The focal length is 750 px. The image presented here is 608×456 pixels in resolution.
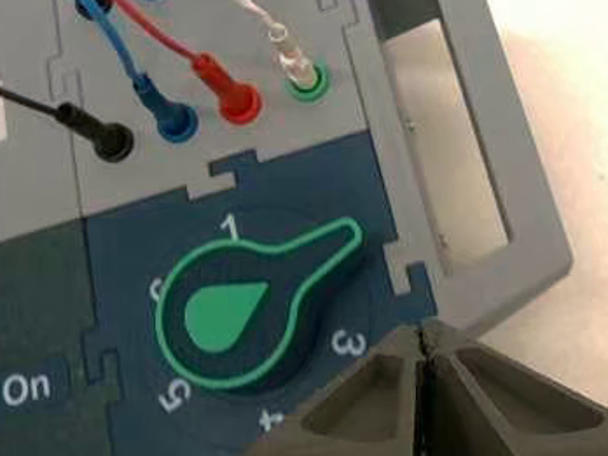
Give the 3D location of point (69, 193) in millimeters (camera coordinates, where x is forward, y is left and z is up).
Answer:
(252, 76, 12)

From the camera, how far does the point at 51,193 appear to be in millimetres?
254

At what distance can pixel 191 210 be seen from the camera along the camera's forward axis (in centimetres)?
23.8

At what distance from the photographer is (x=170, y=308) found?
0.211 m

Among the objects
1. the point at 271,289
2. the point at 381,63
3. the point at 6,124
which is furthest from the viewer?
the point at 6,124

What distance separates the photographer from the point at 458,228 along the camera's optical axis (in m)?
0.299

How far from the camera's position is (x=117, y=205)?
0.805 feet

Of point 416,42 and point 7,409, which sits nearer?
point 7,409

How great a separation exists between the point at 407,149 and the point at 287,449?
0.533ft

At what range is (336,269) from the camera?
20.6 centimetres

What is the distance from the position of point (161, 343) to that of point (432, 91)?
0.561 feet

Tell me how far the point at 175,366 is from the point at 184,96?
0.092 m

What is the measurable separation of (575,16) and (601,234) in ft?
0.320

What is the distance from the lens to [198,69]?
0.213 m

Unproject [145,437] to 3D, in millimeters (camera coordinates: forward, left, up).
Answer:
(223, 46, -61)

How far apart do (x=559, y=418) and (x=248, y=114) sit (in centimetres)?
17.2

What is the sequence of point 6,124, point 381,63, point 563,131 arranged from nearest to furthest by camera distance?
point 381,63
point 6,124
point 563,131

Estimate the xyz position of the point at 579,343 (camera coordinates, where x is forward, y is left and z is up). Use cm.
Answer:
(27.7, -10.6, -4.4)

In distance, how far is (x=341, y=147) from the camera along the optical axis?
23.0cm

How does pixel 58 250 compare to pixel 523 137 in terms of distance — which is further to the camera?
pixel 58 250

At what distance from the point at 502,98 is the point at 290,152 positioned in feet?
0.220

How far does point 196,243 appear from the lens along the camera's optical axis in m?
0.235
